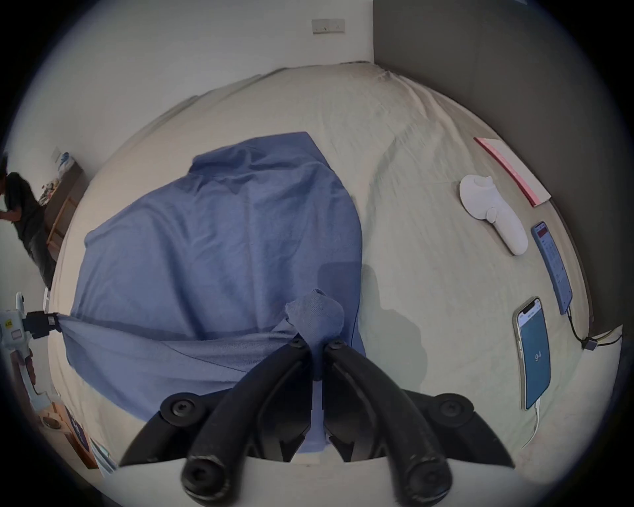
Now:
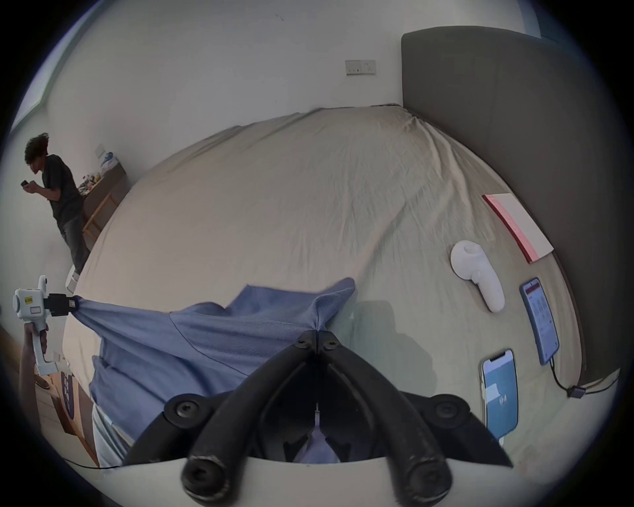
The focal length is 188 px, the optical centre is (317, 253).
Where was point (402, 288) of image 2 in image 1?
[413, 228]
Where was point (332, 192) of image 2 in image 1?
[305, 131]
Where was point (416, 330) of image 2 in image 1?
[442, 279]
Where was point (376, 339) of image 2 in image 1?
[394, 298]
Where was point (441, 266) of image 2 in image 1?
[451, 202]
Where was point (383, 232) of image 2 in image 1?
[375, 166]
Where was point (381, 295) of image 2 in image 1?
[389, 238]
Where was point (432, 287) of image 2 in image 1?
[447, 225]
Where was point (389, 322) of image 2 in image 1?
[407, 273]
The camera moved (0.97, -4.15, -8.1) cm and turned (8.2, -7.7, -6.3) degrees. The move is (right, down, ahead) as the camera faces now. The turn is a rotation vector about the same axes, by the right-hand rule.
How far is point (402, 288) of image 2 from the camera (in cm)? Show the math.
Match in image 1: (413, 228)
Lens distortion: too large to triangulate
Depth by eye ≈ 26.6 cm
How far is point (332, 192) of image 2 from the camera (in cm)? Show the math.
Match in image 1: (305, 131)
Lens distortion: too large to triangulate
Depth by eye ≈ 41.4 cm
